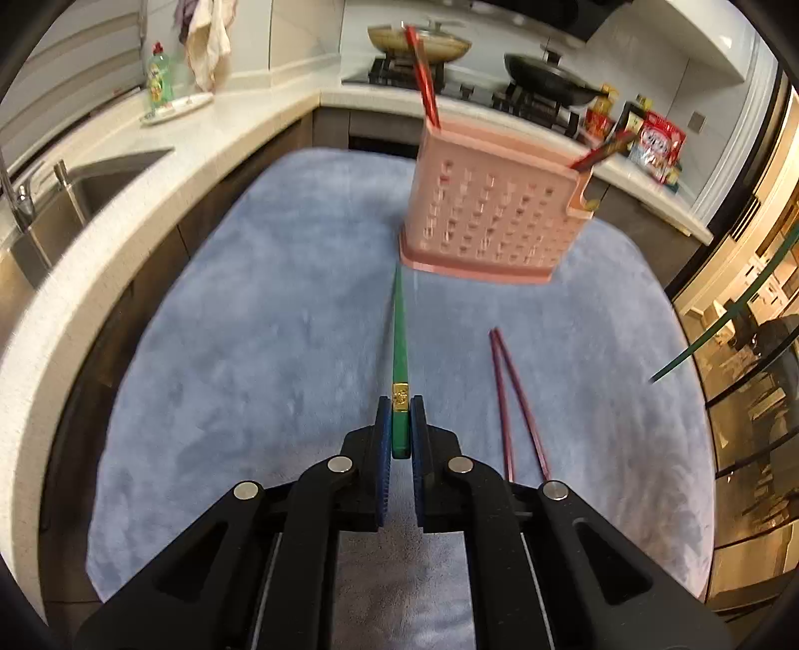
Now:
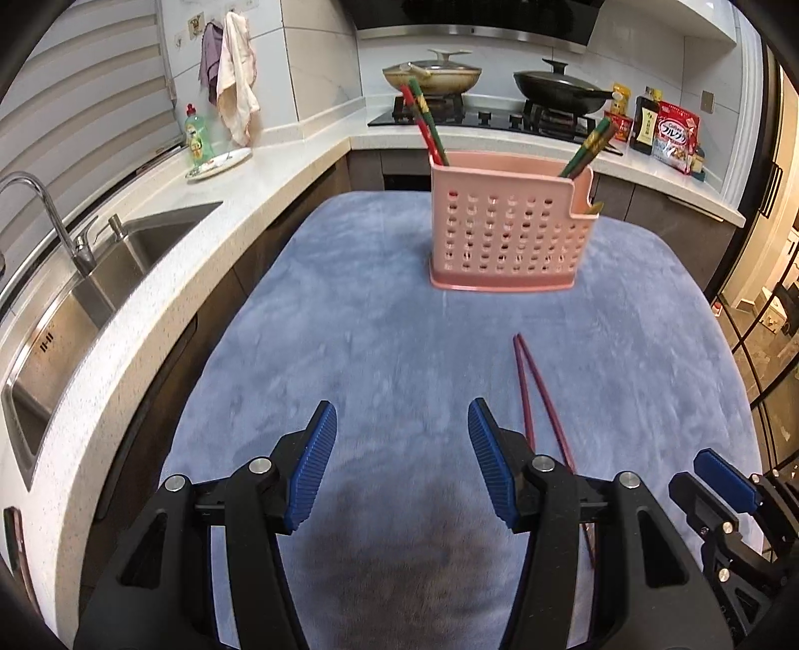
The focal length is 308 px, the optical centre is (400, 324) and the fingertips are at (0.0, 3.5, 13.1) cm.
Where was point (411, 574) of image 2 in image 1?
[387, 592]
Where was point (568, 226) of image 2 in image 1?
[561, 219]
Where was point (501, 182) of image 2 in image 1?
[502, 164]
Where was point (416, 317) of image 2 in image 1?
[385, 299]
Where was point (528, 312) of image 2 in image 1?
[505, 305]
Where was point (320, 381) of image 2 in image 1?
[273, 369]
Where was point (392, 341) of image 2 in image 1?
[357, 326]
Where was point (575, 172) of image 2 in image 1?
[581, 168]
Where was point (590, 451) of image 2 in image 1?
[563, 460]
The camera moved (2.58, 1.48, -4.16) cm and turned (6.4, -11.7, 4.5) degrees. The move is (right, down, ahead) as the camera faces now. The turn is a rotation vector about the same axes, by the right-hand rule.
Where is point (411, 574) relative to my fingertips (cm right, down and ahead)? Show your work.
In image 1: (387, 592)
Lens distortion: too large to triangulate
Depth: about 16.4 cm
Right of the camera: about 0.8 cm
Down from the camera: about 17.6 cm
Offset = (right, down, depth) - fingertips = (0.8, 17.6, 16.4) - (0.0, 3.5, 13.1) = (0.8, 14.1, 3.3) cm
Between the fingers? no
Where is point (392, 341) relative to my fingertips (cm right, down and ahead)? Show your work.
In image 1: (357, 326)
Lens distortion: small
Corrected for the turn = (357, 326) rotated by (-6.4, 11.7, -4.5) degrees = (422, 361)
Shift in x = 422 - 392 = 30 px
Pixels from centre = 422 - 400 = 22 px
Depth = (focal length * move right - pixels from centre * move ahead) / shift = (308 * 2.58 - 22 * (-4.16)) / 30 = (794.64 - (-91.52)) / 30 = 886.16 / 30 = 29.5 cm
Right of the camera = (x - centre x) * depth / focal length = (392 - 400) * 29.5 / 308 = -0.8 cm
Down from the camera = (y - centre y) * depth / focal length = (341 - 324) * 29.5 / 308 = 1.6 cm
Offset = (right, down, depth) - fingertips = (-0.8, 1.6, 29.5) - (0.0, 3.5, 13.1) = (-0.8, -1.9, 16.4) cm
Between the fingers? no
